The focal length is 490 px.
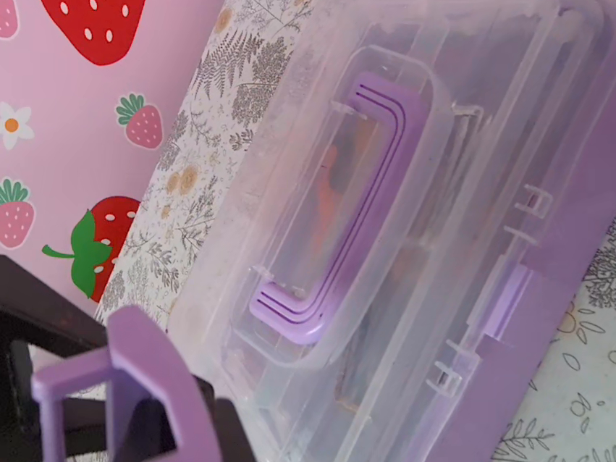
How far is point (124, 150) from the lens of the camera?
72.4 centimetres

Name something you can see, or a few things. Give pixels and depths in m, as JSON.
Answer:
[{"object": "tool kit", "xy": [439, 218], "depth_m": 0.233}]

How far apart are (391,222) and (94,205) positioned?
61.3 centimetres

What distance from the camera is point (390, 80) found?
0.244 m

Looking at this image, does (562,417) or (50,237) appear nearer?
(562,417)

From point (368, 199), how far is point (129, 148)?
59.1 centimetres

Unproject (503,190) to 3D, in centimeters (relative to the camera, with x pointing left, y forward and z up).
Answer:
(-8.0, 23.6, 1.9)

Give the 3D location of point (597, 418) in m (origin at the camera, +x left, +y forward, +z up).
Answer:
(-0.126, 0.278, -0.077)

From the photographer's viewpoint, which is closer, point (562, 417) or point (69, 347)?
point (69, 347)

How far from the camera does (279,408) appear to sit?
23.7cm

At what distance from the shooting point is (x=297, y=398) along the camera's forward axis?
23.1 cm

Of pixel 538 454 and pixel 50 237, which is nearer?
pixel 538 454

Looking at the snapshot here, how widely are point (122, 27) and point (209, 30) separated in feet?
0.500

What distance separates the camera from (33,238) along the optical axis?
2.189 feet

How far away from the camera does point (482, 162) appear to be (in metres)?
0.229

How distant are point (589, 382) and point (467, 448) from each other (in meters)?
0.064

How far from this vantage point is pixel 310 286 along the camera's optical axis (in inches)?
9.71

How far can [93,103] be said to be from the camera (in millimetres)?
670
